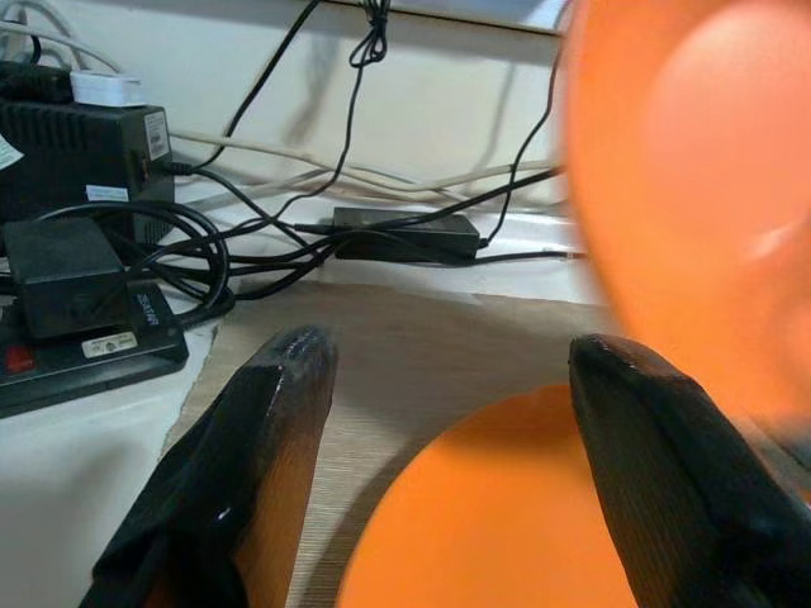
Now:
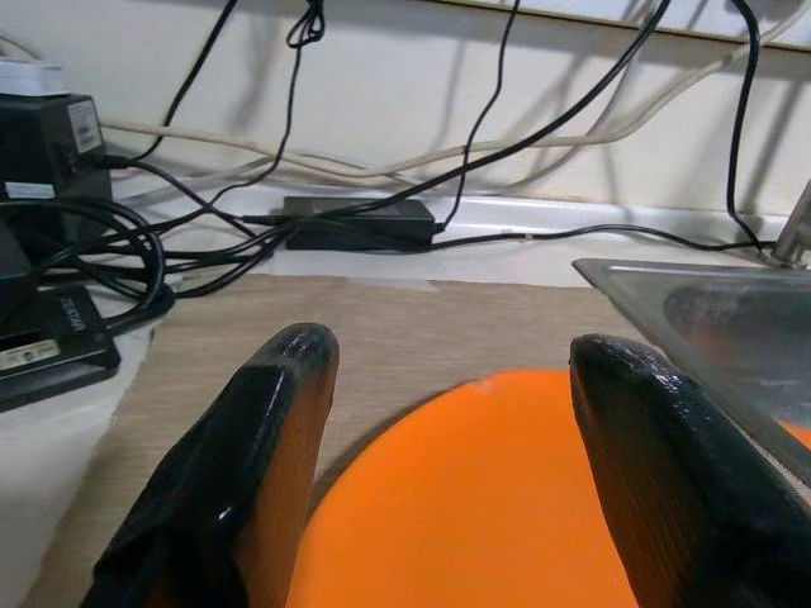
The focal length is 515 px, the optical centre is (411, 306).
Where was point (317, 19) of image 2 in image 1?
[379, 41]
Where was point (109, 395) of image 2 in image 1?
[178, 387]
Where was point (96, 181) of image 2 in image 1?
[164, 186]
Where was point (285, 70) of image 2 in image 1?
[345, 88]
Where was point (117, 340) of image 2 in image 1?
[186, 335]
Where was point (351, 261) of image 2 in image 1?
[397, 272]
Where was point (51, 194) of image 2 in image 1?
[125, 197]
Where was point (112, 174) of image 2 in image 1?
[176, 180]
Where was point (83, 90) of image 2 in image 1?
[157, 102]
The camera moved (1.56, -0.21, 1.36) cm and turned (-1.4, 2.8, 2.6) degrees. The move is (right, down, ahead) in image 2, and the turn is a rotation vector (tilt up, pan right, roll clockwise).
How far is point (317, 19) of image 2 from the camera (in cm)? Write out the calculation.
Same point in image 1: (379, 41)
Lens distortion: small
Without the rotation = (379, 41) rotated by (1.4, -2.8, -2.6) degrees = (341, 26)
Shift in x = 341 - 317 = 24 px
Pixels from centre = 341 - 411 = -70 px
Depth = (focal length * move right - pixels from centre * move ahead) / shift = (515 * 1.56 - (-70) * 1.36) / 24 = (803.4 - (-95.2)) / 24 = 898.6 / 24 = 37.4 cm
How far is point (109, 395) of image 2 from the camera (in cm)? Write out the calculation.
Same point in image 1: (178, 387)
Lens distortion: small
Without the rotation = (178, 387) rotated by (1.4, -2.8, -2.6) degrees = (152, 387)
Shift in x = 152 - 109 = 43 px
Pixels from centre = 152 - 411 = -259 px
Depth = (focal length * move right - pixels from centre * move ahead) / shift = (515 * 1.56 - (-259) * 1.36) / 43 = (803.4 - (-352.24)) / 43 = 1155.64 / 43 = 26.9 cm
